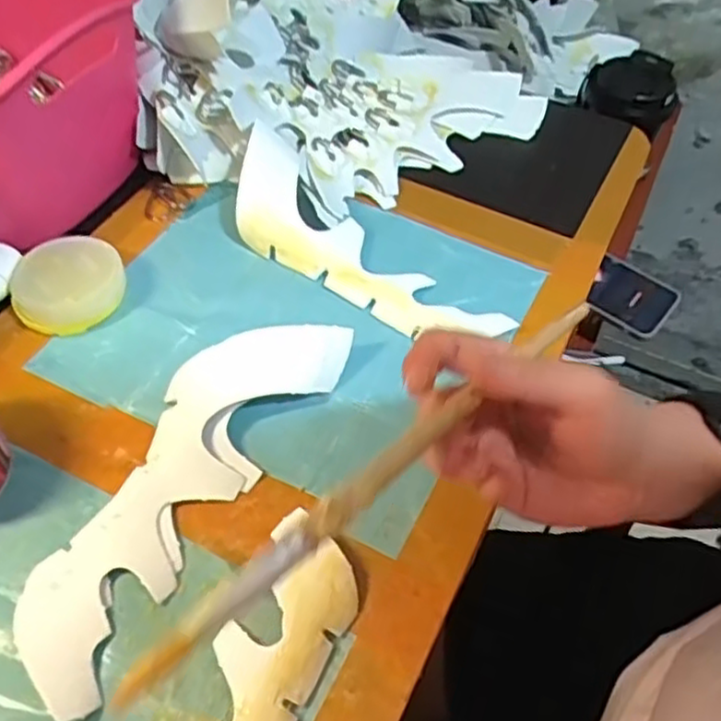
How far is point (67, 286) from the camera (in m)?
0.450
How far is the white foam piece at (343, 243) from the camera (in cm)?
50.6
